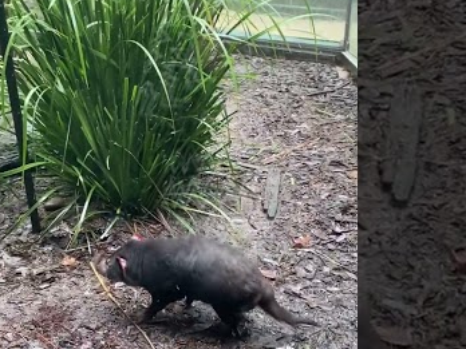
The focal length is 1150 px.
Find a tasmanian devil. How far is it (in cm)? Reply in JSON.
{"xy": [196, 278], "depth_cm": 371.3}
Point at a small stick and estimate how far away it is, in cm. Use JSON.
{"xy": [122, 309], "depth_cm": 368.8}
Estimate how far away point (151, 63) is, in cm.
369.0
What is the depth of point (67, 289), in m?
3.697
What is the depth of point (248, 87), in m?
3.729
